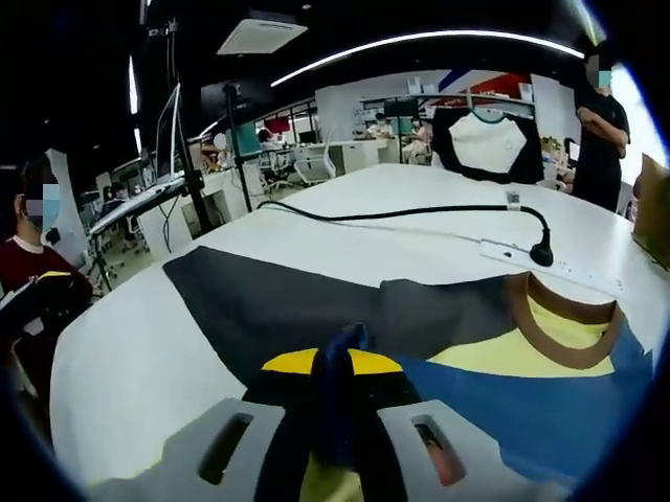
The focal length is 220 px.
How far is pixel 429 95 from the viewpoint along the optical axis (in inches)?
139.88

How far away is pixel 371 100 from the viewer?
14.993 feet

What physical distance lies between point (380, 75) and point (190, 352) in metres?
5.99

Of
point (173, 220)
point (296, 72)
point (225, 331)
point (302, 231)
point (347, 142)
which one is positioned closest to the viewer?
point (225, 331)

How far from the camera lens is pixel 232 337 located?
0.16 meters

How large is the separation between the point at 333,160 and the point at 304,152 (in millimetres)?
657

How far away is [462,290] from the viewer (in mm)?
168

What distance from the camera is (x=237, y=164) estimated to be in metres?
1.45

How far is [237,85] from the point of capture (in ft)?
4.09

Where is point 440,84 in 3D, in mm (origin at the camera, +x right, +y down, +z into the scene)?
(2369, -3666, 3421)

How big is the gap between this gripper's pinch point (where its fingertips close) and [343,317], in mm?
40

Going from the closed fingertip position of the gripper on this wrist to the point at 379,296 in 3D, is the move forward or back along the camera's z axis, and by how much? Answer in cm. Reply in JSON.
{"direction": "forward", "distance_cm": 5.2}

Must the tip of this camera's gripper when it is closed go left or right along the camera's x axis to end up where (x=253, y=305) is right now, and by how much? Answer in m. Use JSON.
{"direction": "left", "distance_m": 0.086}

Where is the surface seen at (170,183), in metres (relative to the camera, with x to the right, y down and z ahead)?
(-0.375, -0.153, 0.391)

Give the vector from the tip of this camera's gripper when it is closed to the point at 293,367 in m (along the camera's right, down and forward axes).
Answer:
(-0.028, -0.004, -0.042)

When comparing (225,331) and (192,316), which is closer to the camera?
(225,331)

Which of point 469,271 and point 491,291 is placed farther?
point 469,271

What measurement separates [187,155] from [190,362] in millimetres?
607

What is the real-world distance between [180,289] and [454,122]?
0.98 m

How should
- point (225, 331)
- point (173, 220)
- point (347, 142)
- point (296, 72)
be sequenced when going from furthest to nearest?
point (296, 72), point (347, 142), point (173, 220), point (225, 331)

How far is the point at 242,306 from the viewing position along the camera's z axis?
195mm

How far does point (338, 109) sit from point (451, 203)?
614.6cm

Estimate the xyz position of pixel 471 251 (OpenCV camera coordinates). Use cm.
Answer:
(16.7, 0.2, 22.9)

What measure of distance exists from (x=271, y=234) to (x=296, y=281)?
0.479 feet

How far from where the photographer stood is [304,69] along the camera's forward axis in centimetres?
339.3

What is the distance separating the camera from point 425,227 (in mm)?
299

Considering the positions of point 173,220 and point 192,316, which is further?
point 173,220
